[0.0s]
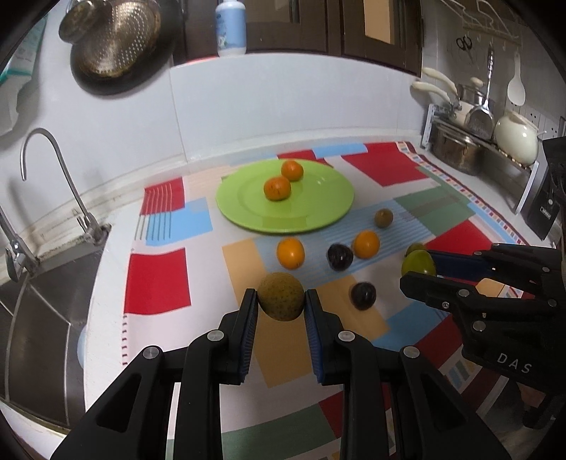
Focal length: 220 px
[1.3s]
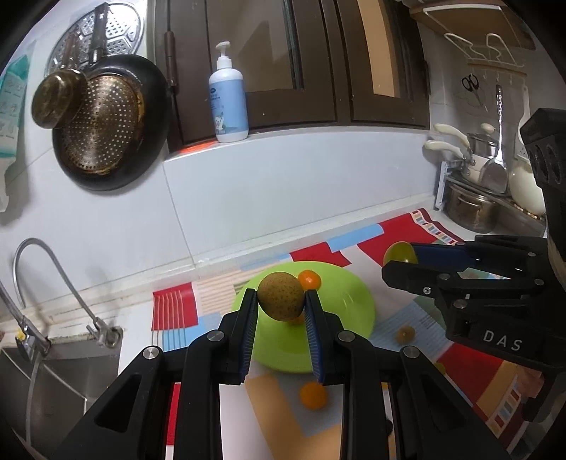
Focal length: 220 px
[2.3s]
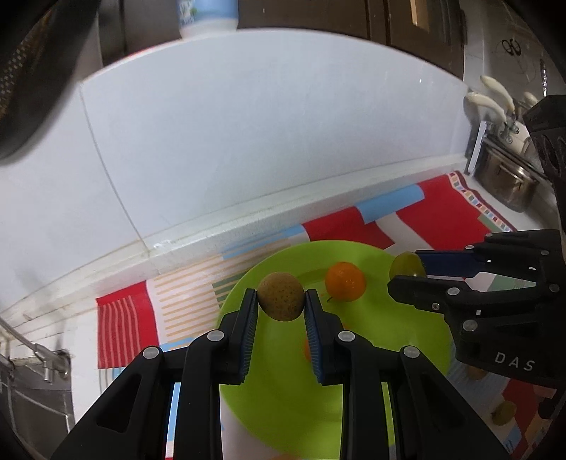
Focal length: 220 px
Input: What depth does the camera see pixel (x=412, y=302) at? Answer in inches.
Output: 4.2
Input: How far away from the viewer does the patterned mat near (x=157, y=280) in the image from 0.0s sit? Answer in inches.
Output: 9.1
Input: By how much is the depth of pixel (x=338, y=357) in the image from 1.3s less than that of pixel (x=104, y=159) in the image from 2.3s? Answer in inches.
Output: 2.6
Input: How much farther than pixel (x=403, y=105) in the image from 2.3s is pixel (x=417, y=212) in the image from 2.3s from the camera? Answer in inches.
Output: 2.5
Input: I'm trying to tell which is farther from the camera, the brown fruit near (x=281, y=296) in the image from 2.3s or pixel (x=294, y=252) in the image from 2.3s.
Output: pixel (x=294, y=252) in the image from 2.3s
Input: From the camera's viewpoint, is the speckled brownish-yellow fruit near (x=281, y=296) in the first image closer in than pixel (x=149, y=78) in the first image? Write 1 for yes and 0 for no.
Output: 1
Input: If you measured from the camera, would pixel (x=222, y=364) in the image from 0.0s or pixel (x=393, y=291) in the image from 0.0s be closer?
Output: pixel (x=222, y=364) in the image from 0.0s
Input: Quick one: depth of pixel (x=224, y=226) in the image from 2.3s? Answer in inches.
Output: 9.4
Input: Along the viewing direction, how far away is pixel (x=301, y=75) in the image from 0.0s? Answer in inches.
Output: 14.1
